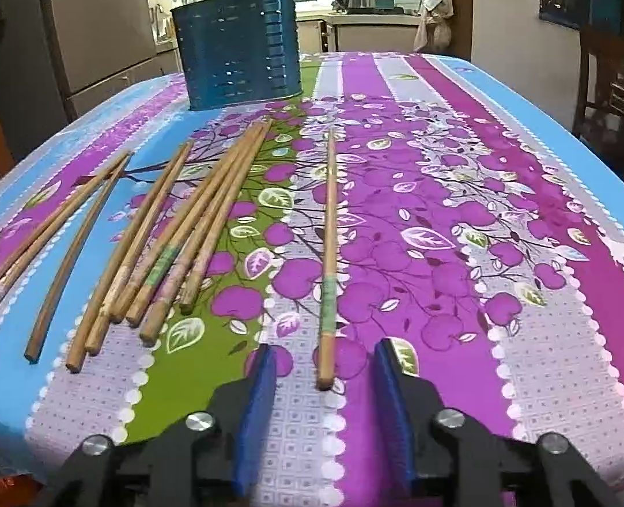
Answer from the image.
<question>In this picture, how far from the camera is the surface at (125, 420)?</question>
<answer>The distance between the lens and the surface at (125, 420) is 4.5 in.</answer>
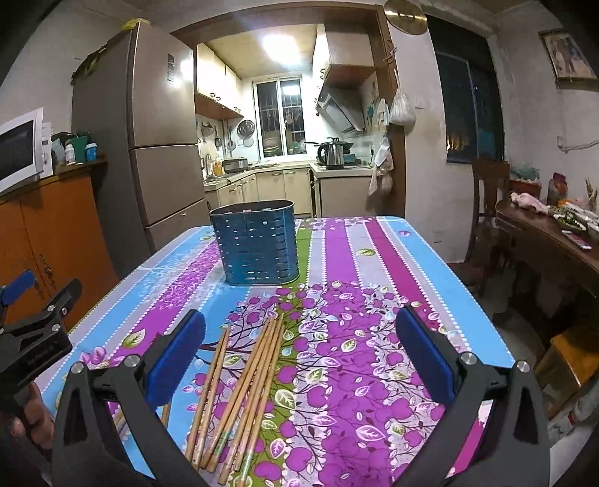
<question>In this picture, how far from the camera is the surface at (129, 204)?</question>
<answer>The distance between the lens and the surface at (129, 204) is 31.8 in.</answer>
